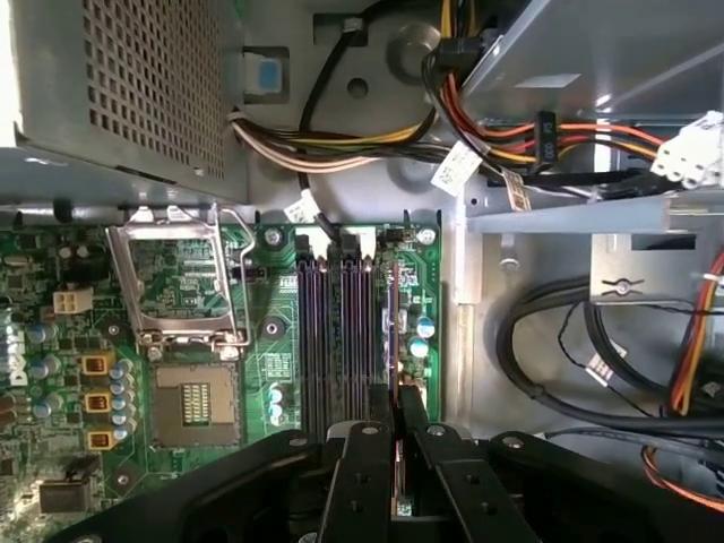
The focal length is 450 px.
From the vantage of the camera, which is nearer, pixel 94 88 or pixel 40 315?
pixel 94 88

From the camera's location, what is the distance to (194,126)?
0.465 feet

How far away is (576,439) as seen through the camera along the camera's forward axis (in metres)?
0.23

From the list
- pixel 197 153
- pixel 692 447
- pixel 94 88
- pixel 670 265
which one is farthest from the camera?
pixel 692 447

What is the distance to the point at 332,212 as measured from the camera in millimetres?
216

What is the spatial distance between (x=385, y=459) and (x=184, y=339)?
0.14m

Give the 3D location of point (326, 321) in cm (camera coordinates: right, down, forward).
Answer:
(-1.7, 2.1, 20.8)

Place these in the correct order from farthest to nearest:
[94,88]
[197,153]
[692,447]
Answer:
[692,447] → [197,153] → [94,88]

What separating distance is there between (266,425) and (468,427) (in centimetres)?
10.3

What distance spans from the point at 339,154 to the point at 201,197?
2.79 inches

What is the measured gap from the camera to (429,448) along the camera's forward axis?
109 millimetres

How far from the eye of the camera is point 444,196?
219 millimetres

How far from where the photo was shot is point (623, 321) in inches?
9.04

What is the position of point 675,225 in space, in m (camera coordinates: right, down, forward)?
(0.057, -0.009, 0.081)

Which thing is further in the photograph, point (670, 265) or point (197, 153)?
point (670, 265)

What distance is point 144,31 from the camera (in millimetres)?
105

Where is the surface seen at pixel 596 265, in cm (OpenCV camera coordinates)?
(9.0, -0.4, 17.2)

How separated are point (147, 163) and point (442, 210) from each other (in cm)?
14.4

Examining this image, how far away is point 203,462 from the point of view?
0.22 metres

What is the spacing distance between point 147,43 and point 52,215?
14.2 centimetres

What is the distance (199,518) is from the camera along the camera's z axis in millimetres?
84

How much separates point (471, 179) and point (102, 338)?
0.19 metres

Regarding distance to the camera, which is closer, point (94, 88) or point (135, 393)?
point (94, 88)
